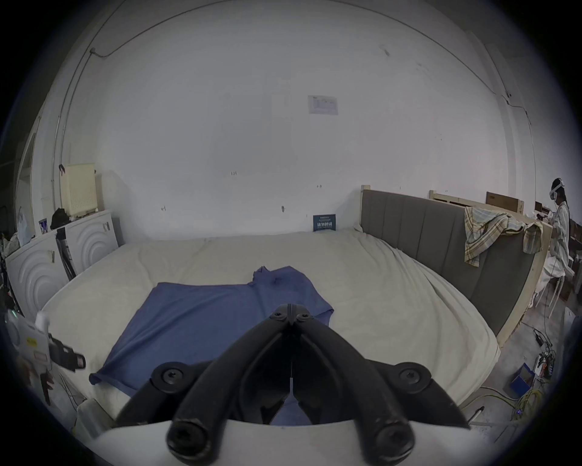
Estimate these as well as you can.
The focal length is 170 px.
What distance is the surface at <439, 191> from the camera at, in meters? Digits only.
1.308

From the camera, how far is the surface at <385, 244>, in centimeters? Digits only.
84.1

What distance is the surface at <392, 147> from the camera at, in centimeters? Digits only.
116.4

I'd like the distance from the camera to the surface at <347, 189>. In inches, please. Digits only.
48.8

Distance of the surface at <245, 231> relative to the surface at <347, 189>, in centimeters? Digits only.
83.3

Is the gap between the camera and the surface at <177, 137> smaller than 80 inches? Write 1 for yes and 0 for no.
1

